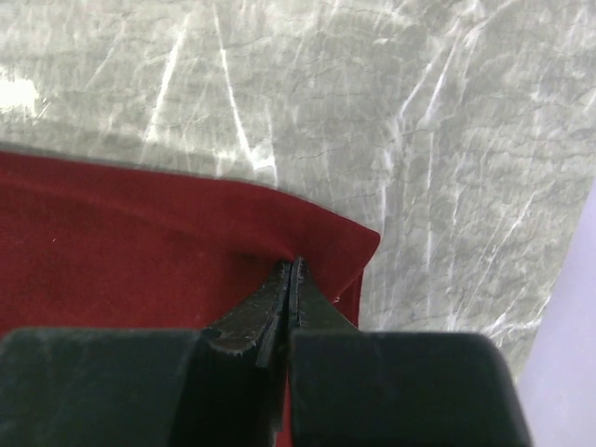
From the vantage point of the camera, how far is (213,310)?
0.520 ft

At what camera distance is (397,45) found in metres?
0.151

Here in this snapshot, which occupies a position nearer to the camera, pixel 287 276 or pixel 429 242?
pixel 287 276

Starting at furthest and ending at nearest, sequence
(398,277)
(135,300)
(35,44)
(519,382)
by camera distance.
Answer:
(519,382) → (398,277) → (135,300) → (35,44)

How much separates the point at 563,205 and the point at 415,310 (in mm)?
112

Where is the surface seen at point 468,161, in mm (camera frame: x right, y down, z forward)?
(81, -30, 181)

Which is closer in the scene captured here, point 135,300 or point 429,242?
point 135,300

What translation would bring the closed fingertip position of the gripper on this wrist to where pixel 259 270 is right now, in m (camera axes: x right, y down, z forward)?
(-0.015, 0.003, 0.011)

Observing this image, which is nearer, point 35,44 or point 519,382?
point 35,44

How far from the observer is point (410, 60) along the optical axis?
0.507 feet

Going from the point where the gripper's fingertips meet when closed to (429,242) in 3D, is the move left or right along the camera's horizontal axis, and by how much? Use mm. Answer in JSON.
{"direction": "right", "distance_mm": 69}

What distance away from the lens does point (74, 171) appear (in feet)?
0.400

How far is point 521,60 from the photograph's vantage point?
0.175m

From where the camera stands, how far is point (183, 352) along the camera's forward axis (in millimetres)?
33

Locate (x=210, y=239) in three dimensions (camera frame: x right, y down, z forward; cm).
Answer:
(-3.8, 0.7, 14.7)

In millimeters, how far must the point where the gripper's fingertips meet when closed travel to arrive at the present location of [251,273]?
21

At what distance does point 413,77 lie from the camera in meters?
0.157

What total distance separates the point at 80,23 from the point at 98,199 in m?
0.056

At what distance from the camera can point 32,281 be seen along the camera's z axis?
0.422 feet

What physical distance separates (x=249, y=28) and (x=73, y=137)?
0.071 meters

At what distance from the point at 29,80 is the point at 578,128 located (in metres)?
0.254

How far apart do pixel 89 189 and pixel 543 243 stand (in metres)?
0.238

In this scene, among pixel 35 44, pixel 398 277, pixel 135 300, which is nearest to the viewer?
pixel 35 44

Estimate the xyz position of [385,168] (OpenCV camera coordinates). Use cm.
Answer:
(3.6, -2.4, 16.5)

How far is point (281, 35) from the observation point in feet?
0.439

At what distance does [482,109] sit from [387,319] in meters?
0.115

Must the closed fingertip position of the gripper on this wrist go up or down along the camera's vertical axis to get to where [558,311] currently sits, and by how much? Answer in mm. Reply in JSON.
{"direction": "down", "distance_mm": 42}
